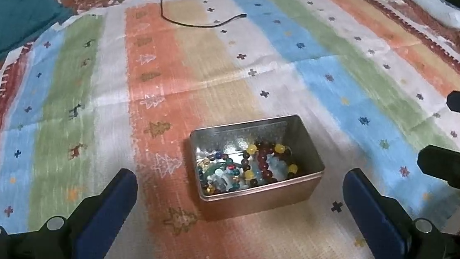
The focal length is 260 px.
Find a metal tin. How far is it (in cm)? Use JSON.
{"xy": [231, 139], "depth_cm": 32.6}
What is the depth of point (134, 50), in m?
0.522
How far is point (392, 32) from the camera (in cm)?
66.8
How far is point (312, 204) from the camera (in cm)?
29.9
